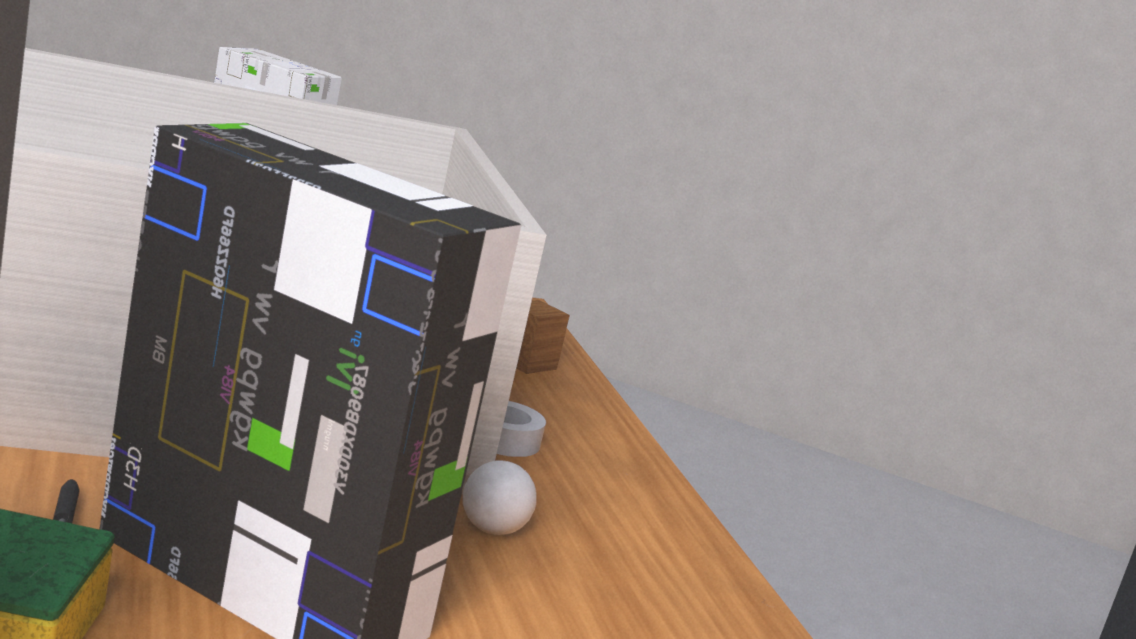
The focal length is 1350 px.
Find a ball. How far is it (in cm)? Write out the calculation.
Pixel: (499, 497)
Edge pixels: (499, 461), (499, 534)
Size in pixels = 534 - 461 = 73 px
True size: about 4.2 cm
Distance from the camera = focal length * true size / size in pixels = 1350 * 4.2 / 73 = 77.7 cm
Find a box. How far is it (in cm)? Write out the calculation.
Pixel: (301, 381)
Edge pixels: (240, 616), (342, 158)
Size in pixels = sqrt((342 - 240)^2 + (616 - 158)^2) = 469 px
True size: about 22.2 cm
Distance from the camera = focal length * true size / size in pixels = 1350 * 22.2 / 469 = 63.9 cm
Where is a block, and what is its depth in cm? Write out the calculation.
Pixel: (542, 338)
Edge pixels: (535, 372), (551, 305)
Size in pixels = sqrt((551 - 535)^2 + (372 - 305)^2) = 69 px
True size: about 5.4 cm
Distance from the camera = focal length * true size / size in pixels = 1350 * 5.4 / 69 = 105.7 cm
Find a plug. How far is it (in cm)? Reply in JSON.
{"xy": [66, 502], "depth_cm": 68.9}
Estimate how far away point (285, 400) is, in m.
0.607
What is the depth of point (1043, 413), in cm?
343.5
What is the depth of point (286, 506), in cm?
61.5
